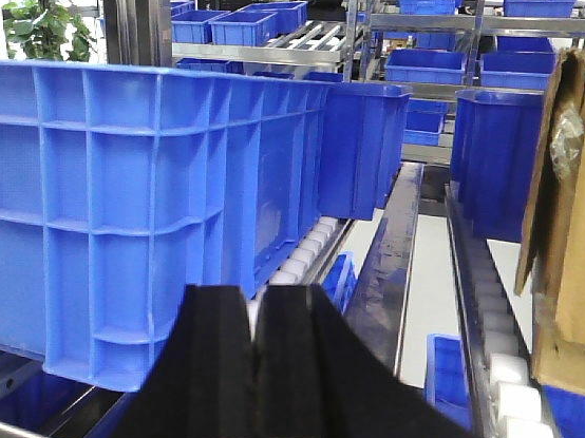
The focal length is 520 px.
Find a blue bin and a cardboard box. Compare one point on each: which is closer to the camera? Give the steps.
Blue bin: at (239, 29), depth ≈ 272.9 cm
Cardboard box: at (555, 227), depth ≈ 31.2 cm
Compare the depths: 31.2 < 272.9
Closer to the camera: cardboard box
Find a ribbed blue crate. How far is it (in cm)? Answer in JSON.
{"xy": [408, 65], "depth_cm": 266.4}
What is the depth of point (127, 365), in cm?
27.5
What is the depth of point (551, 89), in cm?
30.9
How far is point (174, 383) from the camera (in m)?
0.081
